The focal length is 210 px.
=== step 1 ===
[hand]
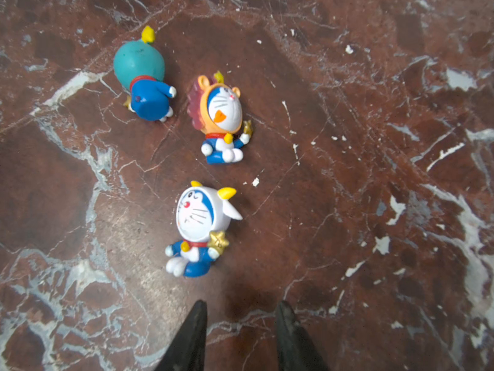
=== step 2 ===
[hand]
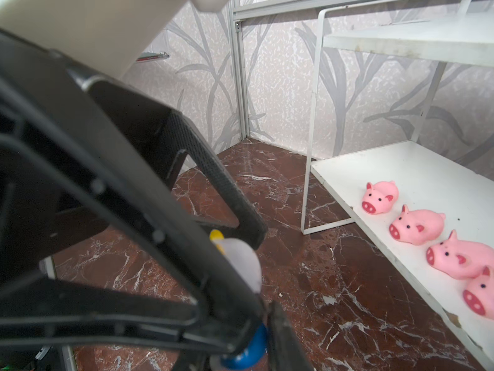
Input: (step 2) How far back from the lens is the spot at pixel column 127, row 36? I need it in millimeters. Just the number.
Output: 83
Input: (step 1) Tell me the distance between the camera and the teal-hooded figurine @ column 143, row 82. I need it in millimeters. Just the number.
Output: 122
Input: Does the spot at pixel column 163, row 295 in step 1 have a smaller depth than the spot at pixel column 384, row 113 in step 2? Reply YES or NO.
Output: YES
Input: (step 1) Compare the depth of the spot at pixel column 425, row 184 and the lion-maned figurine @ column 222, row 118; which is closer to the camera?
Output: lion-maned figurine @ column 222, row 118
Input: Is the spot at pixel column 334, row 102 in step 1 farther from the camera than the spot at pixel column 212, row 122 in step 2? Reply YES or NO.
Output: NO
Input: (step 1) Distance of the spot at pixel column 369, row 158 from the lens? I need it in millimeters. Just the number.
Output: 141
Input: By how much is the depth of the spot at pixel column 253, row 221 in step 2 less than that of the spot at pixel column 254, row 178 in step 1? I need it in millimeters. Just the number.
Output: 24
